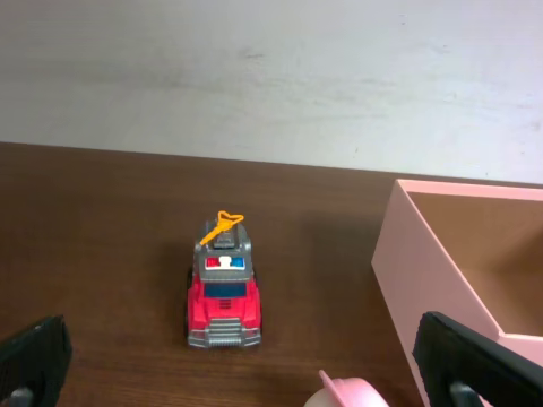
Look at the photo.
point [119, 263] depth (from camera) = 36.9cm
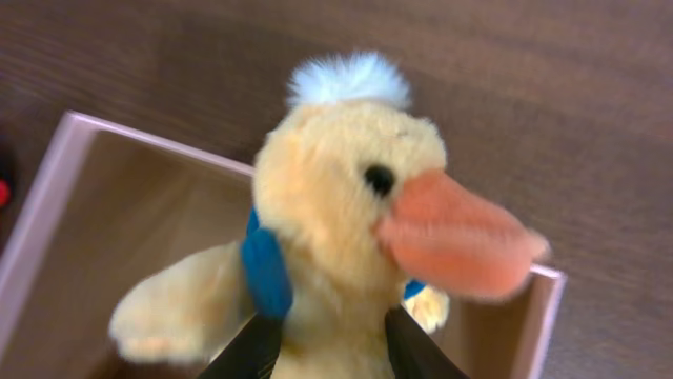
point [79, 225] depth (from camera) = 14.8cm
